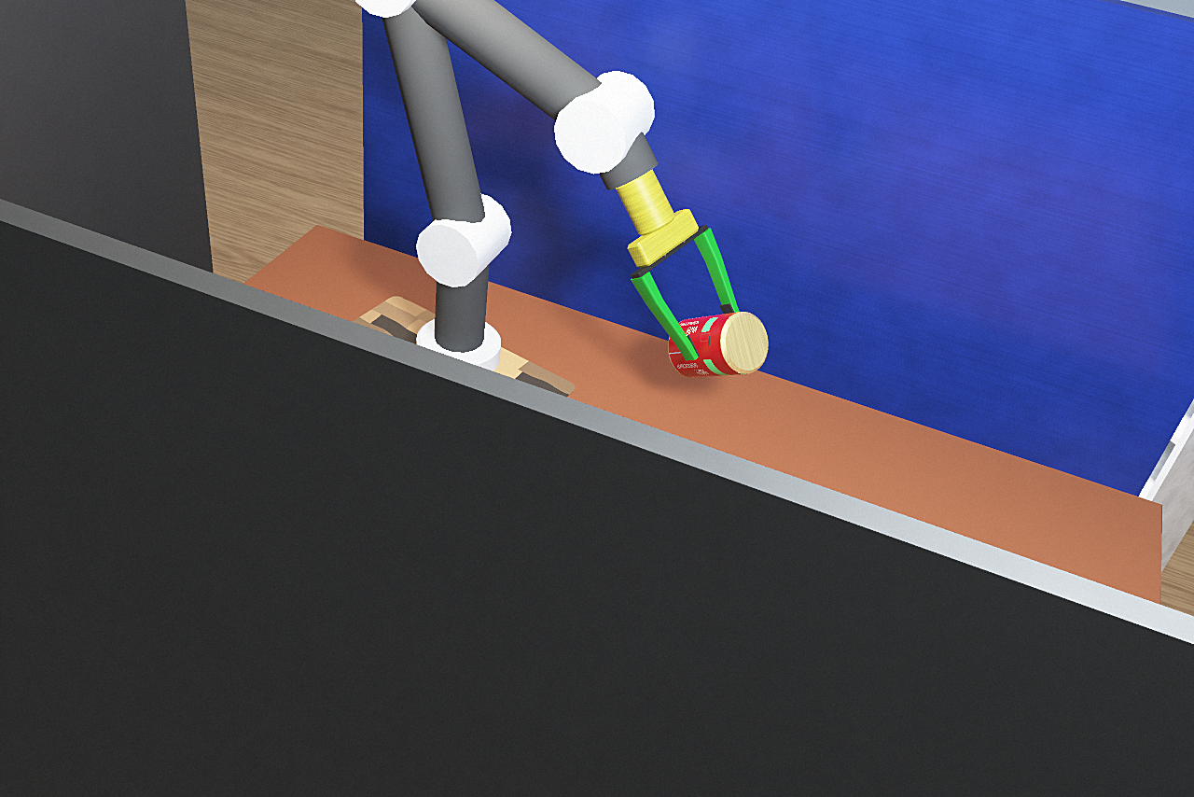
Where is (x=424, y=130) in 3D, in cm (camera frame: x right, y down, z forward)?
(-20.3, -31.6, 138.2)

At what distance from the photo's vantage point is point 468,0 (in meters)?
1.292

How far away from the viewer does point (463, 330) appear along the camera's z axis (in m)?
1.543

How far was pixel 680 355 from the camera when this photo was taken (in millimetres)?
1436

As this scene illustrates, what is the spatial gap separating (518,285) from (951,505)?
0.809 m

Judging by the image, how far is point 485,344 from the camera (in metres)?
1.585

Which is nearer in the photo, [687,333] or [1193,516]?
[687,333]

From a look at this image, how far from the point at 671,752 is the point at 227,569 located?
0.350m

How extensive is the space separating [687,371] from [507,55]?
1.417 ft

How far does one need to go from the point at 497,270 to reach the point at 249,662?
1.115m

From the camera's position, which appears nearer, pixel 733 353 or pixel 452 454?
pixel 452 454

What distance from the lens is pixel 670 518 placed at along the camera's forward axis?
667 millimetres

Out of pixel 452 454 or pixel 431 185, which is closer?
pixel 452 454

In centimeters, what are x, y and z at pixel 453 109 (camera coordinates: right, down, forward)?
(-16.9, -34.0, 138.2)

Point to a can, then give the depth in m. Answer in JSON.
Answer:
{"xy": [722, 345], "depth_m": 1.370}

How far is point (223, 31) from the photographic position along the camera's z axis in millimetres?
4495

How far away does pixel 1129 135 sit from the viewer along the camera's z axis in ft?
4.788

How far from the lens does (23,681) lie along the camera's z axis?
109.9 cm
